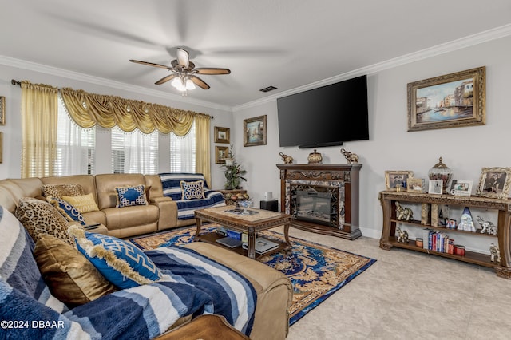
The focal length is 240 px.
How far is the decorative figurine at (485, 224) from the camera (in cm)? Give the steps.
Endpoints: (477, 229), (497, 229)
True size ≈ 21.2 cm
Size in pixels = 497 − 477 = 20 px
Distance from the camera = focal length × true size ÷ size in pixels = 240 × 21.2 ÷ 20 = 254.4 cm
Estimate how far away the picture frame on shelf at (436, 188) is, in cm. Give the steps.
Endpoints: (428, 187), (443, 187)
True size ≈ 18.0 cm
Size in pixels = 443 − 428 = 15 px
Distance from the camera = focal length × true size ÷ size in pixels = 240 × 18.0 ÷ 15 = 288.0 cm
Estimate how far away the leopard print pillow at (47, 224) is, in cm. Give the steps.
Endpoints: (19, 199), (73, 245)
True size ≈ 41.6 cm
Size in pixels = √((73 − 19)² + (245 − 199)²) = 71 px
Distance from the camera = focal length × true size ÷ size in pixels = 240 × 41.6 ÷ 71 = 140.6 cm
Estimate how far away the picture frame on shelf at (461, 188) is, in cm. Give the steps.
Endpoints: (450, 189), (472, 189)
True size ≈ 25.2 cm
Size in pixels = 472 − 450 = 22 px
Distance from the camera = focal length × true size ÷ size in pixels = 240 × 25.2 ÷ 22 = 274.9 cm
